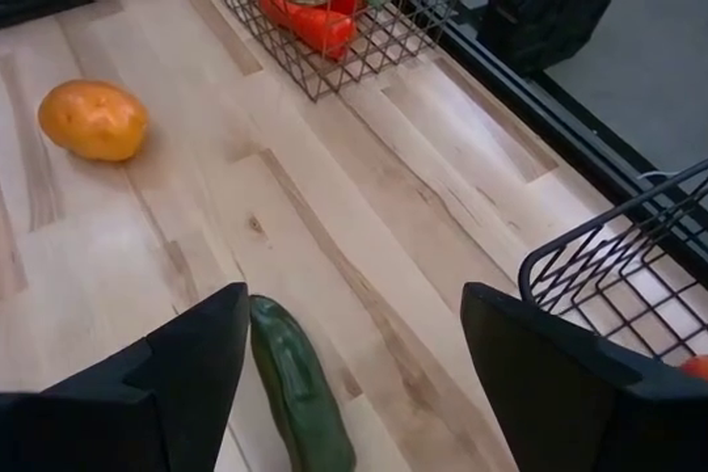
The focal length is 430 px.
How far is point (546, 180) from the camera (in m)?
0.379
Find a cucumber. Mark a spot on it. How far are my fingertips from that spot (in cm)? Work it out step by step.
Where the fingertips would meet: at (367, 305), depth ≈ 10.9 cm
Cucumber: at (298, 384), depth ≈ 25.5 cm
Forward = object depth - fingertip depth = 25.5 - 10.9 = 14.6 cm
Right of the fingertips ≈ -2.7 cm
Down from the fingertips ≈ 7.2 cm
Distance = √(forward² + right² + down²) = √(14.6² + (-2.7)² + 7.2²) = 16.5 cm
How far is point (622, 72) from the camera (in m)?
1.688
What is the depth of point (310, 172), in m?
0.378
